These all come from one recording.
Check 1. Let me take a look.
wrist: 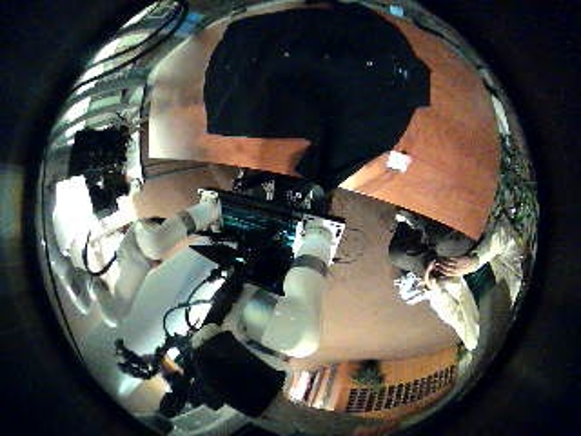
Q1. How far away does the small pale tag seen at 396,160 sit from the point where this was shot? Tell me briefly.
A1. Around 226 mm.

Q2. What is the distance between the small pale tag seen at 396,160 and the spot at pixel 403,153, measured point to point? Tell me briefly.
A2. Roughly 24 mm.

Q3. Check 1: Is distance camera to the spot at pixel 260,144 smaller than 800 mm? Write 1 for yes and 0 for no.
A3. 1

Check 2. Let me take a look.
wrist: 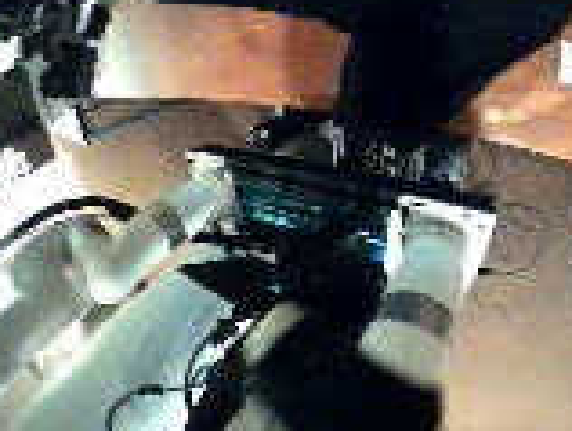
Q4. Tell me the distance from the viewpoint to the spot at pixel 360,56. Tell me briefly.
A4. Looks like 228 mm.

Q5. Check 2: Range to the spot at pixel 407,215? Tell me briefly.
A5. Approximately 350 mm.

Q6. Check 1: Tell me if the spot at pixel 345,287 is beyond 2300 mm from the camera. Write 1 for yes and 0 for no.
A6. 0

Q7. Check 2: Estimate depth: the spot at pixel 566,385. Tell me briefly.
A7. 1004 mm from the camera.

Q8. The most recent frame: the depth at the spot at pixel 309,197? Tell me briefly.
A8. Looks like 458 mm.

